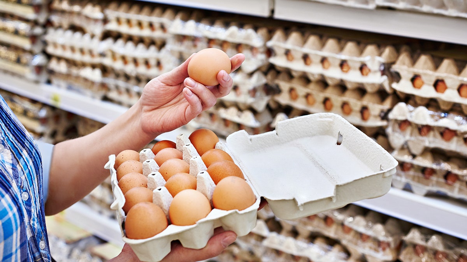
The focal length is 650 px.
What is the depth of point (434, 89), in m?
0.960
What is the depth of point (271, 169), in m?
0.769
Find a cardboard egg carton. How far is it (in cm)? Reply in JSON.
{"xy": [255, 169], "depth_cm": 77.1}
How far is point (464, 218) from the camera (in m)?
0.954
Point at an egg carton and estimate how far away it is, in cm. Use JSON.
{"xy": [334, 59], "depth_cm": 102.8}
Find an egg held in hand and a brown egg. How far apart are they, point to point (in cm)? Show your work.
Egg held in hand: pixel (208, 65), depth ≈ 80.2 cm
Brown egg: pixel (144, 221), depth ≈ 65.2 cm
Gap across the image ≈ 18.1 cm
Depth gap = 80.2 - 65.2 = 15.0 cm
Distance = √(gap across the image² + depth gap²) = √(18.1² + 15.0²) = 23.5 cm
